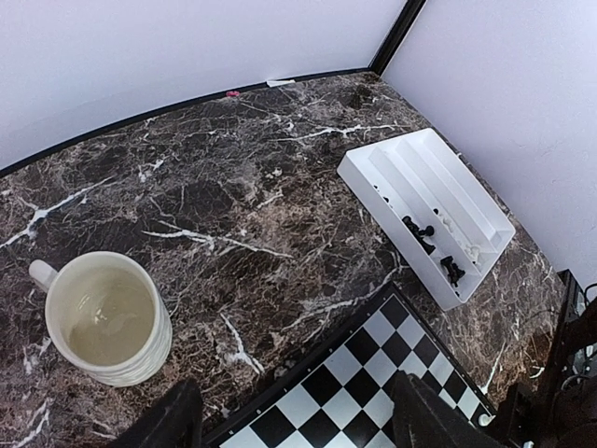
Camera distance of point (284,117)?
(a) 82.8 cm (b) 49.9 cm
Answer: b
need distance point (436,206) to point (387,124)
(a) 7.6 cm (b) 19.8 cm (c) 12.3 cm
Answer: b
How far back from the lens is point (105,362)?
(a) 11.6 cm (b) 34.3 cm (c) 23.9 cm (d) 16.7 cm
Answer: c
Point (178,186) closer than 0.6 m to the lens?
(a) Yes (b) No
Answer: a
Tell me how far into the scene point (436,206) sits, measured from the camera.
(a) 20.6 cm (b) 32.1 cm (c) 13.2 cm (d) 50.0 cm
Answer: d
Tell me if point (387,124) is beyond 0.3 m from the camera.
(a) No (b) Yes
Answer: b
